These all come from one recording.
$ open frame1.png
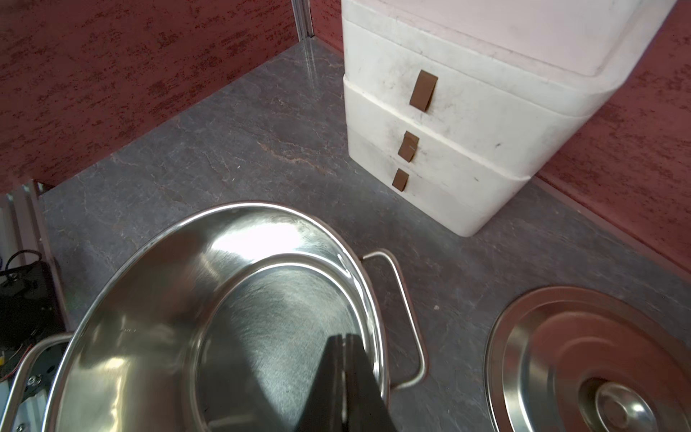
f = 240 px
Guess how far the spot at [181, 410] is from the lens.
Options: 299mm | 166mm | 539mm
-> 299mm
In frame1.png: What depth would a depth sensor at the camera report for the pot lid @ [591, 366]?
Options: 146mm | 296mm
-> 296mm
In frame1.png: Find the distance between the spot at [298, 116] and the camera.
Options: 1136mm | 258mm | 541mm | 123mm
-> 541mm
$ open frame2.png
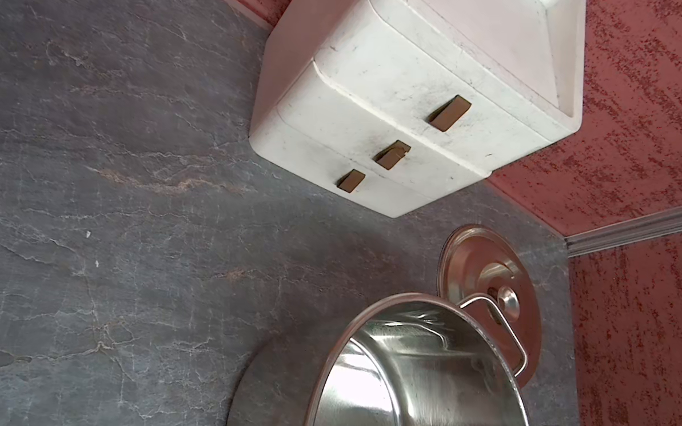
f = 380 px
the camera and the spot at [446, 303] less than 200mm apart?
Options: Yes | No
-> No
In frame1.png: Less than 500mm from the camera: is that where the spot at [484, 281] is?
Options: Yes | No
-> Yes
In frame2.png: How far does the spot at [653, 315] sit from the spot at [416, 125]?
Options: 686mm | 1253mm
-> 686mm
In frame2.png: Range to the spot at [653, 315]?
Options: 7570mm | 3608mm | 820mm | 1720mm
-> 820mm
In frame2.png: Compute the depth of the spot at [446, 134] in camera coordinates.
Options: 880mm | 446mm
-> 446mm
